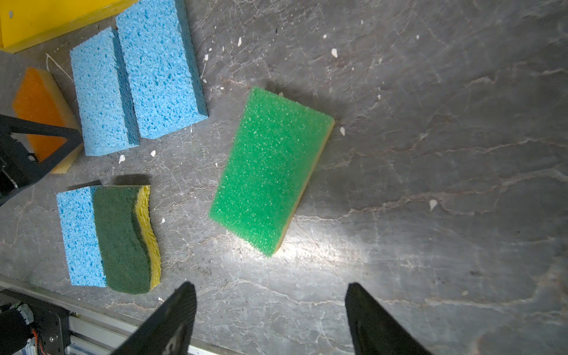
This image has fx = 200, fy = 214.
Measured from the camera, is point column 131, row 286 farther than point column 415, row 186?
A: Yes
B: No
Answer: A
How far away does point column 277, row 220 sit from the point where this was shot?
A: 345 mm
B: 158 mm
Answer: B
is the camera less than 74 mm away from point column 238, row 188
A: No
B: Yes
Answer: A
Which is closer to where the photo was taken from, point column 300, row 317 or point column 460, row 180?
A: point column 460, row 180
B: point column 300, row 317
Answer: A
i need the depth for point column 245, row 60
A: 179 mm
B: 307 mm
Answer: A
